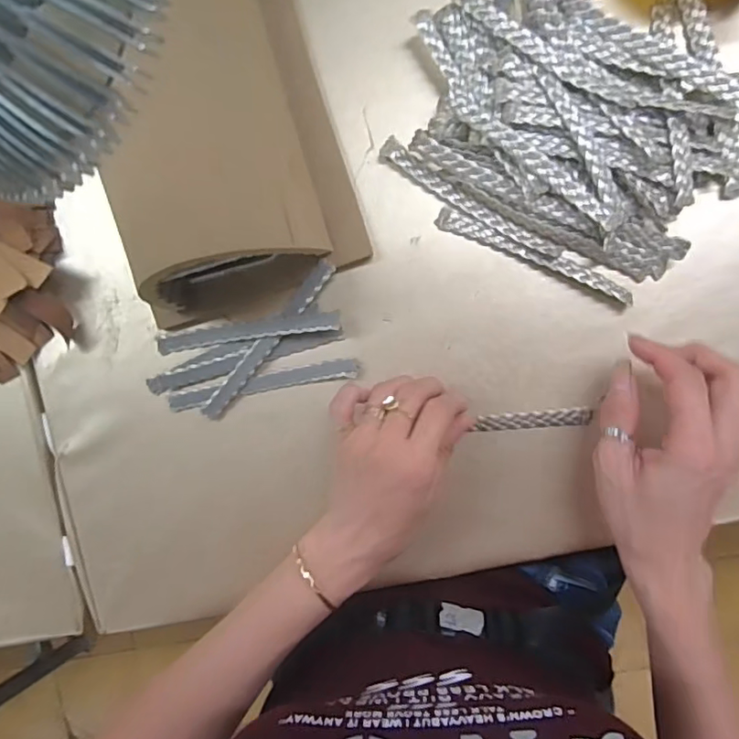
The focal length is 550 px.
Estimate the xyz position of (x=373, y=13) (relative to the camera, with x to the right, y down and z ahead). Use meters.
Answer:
(0.003, -0.241, 0.369)

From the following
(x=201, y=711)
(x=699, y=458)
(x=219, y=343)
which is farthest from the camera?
(x=219, y=343)

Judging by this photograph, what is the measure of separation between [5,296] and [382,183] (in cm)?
26.2

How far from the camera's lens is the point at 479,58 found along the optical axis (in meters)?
0.346

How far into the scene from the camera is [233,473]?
409 mm

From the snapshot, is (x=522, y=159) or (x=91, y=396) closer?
(x=522, y=159)

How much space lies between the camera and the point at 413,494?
31.9 centimetres

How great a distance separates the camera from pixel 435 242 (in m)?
0.369

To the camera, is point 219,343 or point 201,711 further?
point 219,343

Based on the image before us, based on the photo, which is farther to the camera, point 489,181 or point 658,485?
point 489,181

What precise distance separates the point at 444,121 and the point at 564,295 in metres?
0.138

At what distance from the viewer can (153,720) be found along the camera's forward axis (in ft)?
1.059

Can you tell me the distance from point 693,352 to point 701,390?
0.101 ft

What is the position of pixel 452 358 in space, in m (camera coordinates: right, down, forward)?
(0.057, -0.008, 0.374)

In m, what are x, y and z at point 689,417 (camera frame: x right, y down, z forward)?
(0.171, 0.026, 0.292)

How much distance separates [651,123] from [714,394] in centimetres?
17.2

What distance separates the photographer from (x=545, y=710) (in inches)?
9.70

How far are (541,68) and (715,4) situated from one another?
128mm

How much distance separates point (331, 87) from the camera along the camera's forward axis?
0.367 metres

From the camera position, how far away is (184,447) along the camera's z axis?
1.315ft

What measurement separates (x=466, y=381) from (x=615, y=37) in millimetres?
233

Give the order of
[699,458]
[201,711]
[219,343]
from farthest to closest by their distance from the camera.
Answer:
1. [219,343]
2. [201,711]
3. [699,458]

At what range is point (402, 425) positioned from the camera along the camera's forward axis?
1.074ft
